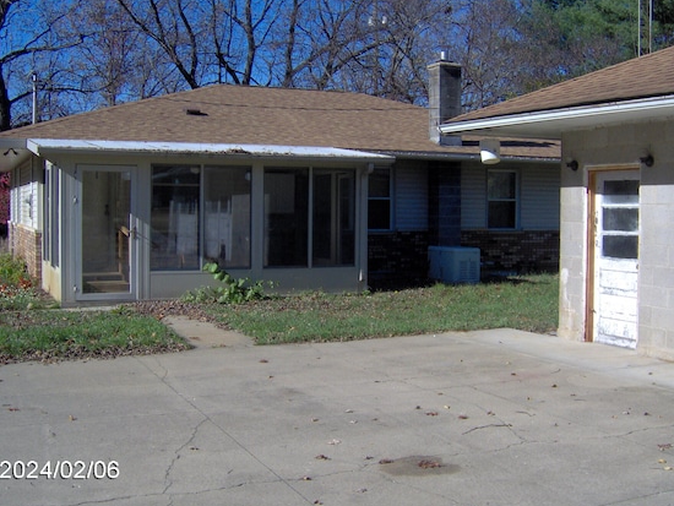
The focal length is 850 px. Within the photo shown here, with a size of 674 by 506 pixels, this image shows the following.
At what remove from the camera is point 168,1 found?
3255cm

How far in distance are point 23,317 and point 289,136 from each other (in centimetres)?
648

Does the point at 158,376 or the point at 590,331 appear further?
the point at 590,331

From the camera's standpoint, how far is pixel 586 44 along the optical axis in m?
31.4

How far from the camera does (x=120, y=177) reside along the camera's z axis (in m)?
13.8

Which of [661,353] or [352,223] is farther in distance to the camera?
[352,223]

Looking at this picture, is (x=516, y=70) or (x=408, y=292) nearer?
(x=408, y=292)

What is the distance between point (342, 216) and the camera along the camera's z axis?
15428 millimetres

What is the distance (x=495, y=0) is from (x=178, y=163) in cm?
2327

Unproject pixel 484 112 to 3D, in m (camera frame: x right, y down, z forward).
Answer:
(1.91, -1.82, 10.89)

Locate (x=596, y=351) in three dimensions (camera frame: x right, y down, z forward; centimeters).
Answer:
(307, 116, 1001)

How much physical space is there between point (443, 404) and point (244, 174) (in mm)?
7979

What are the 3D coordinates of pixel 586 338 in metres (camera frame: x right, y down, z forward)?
(3.12, 1.07, 10.57)

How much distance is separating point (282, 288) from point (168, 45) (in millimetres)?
20707

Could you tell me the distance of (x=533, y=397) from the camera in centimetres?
786

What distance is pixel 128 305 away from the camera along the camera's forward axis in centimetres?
1345

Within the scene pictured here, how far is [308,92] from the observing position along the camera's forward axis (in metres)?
21.0

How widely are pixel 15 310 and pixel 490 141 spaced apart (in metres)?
7.75

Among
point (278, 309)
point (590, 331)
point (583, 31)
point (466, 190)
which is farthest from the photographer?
point (583, 31)

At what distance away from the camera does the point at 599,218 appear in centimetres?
1034

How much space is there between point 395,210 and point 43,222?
23.5ft

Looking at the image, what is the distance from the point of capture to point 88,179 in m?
13.6

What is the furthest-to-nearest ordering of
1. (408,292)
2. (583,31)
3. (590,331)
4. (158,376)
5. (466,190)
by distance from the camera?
(583,31) → (466,190) → (408,292) → (590,331) → (158,376)
